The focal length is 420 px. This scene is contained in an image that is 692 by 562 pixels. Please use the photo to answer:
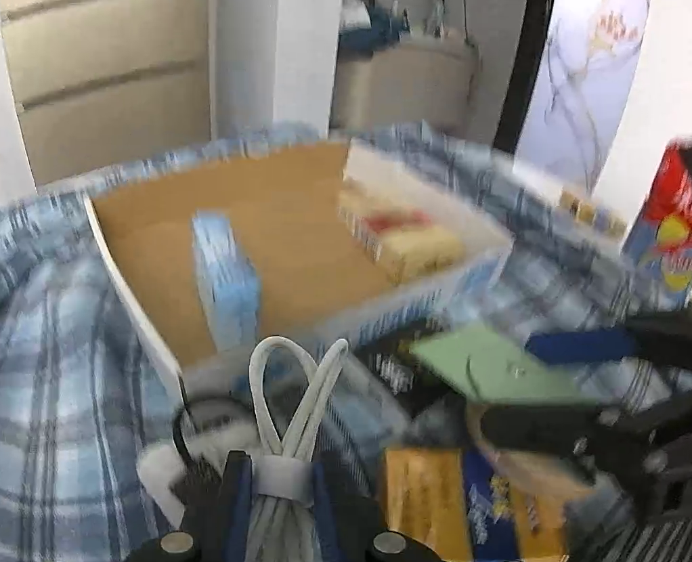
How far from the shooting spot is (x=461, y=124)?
1.979 meters

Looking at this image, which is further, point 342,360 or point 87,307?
point 87,307

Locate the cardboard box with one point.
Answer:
(140, 305)

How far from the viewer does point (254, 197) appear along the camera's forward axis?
0.342 m

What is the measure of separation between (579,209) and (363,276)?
1.115 feet

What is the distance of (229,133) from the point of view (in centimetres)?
159.1

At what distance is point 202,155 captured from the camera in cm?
40.6

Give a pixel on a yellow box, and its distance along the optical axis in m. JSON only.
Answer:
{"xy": [424, 508], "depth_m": 0.143}

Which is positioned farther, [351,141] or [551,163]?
[551,163]

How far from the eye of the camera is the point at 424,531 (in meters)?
0.135

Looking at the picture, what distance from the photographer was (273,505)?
0.351 ft

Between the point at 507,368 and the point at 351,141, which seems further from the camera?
the point at 351,141

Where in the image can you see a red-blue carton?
(675, 238)

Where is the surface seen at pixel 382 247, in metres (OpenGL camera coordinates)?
(0.026, 0.023, -0.288)

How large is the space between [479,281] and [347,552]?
233 millimetres

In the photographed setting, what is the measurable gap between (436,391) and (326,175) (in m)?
0.249

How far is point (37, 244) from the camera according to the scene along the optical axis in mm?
250

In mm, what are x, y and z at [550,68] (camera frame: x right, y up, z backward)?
(1009, 1057, -1655)

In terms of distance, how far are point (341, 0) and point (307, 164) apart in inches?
47.51

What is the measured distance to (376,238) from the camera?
0.957ft
